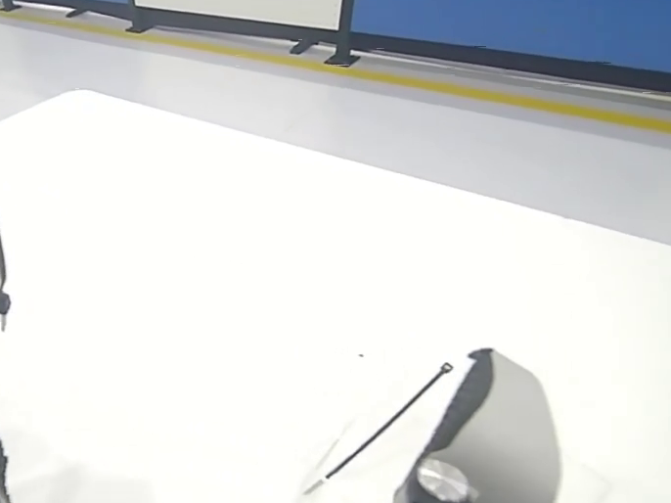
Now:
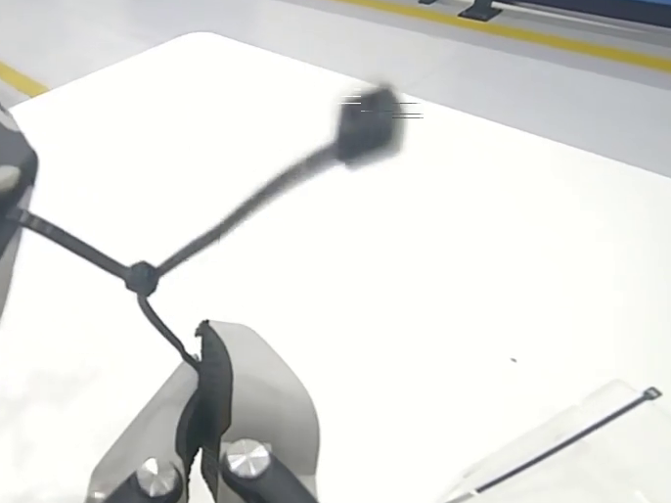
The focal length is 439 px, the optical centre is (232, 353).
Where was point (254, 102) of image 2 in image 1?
[133, 150]
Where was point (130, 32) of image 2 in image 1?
[25, 87]
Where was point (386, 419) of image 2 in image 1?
[262, 422]
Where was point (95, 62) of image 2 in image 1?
out of view
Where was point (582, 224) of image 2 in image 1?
[411, 236]
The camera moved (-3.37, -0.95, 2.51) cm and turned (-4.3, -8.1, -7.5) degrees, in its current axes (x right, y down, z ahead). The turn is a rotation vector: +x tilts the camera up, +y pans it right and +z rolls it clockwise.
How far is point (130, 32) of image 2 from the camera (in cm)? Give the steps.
Same point in image 1: (25, 87)
Lens distortion: small
With the camera's turn undone = (25, 87) rotated by (4.3, 8.1, 7.5) degrees = (126, 33)
Disparity in x = 126 - 130 = -4 px, too small to triangulate
Estimated depth ≈ 213.6 cm
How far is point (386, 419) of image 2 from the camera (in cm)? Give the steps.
Same point in image 1: (262, 422)
Lens distortion: small
With the camera's turn undone = (262, 422) rotated by (4.3, 8.1, 7.5) degrees = (317, 397)
Disparity in x = 317 - 386 = -69 px
Pixels from centre = 317 - 232 = 85 px
Depth = (focal length · move right - pixels from centre · move ahead) / disparity = (439 · (-3.37) - 85 · 2.51) / (-69) = (-1479.43 - 213.35) / (-69) = -1692.78 / (-69) = 24.5 cm
